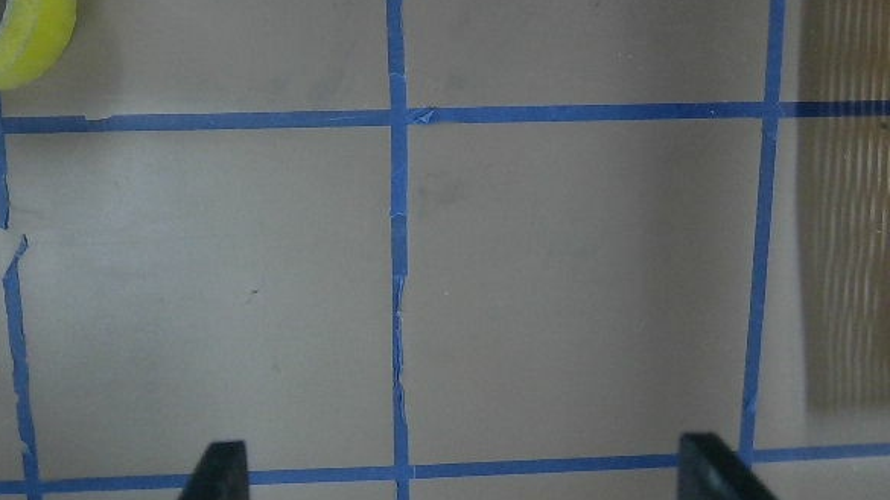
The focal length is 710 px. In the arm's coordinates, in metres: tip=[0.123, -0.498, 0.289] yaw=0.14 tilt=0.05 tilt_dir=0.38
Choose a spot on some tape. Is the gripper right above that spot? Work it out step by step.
Tape: at (32, 34)
Where the gripper would land: (404, 242)
Offset right in the image: about -0.196 m
Offset up in the image: about 0.128 m
Image right, in the arm's axes = (cos(yaw), sin(yaw)) = (cos(0.14), sin(0.14)) = (0.990, 0.140)
Image up, in the arm's axes = (-sin(yaw), cos(yaw)) = (-0.140, 0.990)
Move = offset right * image right + offset up * image up = -0.196 * (0.990, 0.140) + 0.128 * (-0.140, 0.990) = (-0.212, 0.099) m
Target = tip + move = (0.123, -0.498) + (-0.212, 0.099) = (-0.089, -0.399) m
Length of the move = sqrt((-0.212)^2 + 0.099^2) = 0.234 m
Lined up (within 0.02 m)? 0.234 >= 0.02, so no
